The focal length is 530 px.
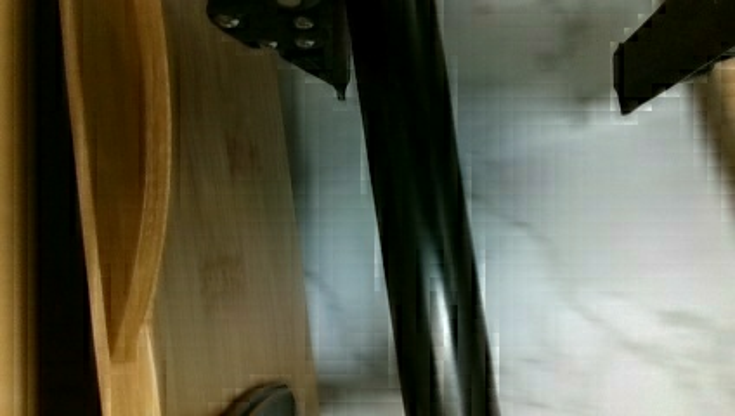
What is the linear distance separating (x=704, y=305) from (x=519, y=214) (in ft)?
0.236

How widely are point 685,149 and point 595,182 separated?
33 millimetres

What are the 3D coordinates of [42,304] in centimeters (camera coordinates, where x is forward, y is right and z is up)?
(9.9, -6.1, -1.9)

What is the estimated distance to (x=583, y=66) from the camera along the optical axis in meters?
0.203

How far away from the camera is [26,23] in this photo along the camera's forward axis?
9.9cm

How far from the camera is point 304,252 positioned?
0.218 meters

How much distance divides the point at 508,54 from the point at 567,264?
8.3cm

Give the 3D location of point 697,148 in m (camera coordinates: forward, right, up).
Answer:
(0.194, 0.117, 0.020)

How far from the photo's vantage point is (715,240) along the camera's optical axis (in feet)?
0.630

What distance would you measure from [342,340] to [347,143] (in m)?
0.080

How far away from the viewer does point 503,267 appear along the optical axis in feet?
0.672

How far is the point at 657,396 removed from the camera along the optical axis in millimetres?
193

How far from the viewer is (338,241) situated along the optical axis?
21.6 cm

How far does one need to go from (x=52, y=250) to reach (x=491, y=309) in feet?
0.496

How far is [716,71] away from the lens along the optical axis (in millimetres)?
182

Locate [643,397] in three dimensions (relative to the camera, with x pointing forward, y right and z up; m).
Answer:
(0.194, 0.097, -0.071)

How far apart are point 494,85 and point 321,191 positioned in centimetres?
8.0

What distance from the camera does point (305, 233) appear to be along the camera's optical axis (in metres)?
0.219
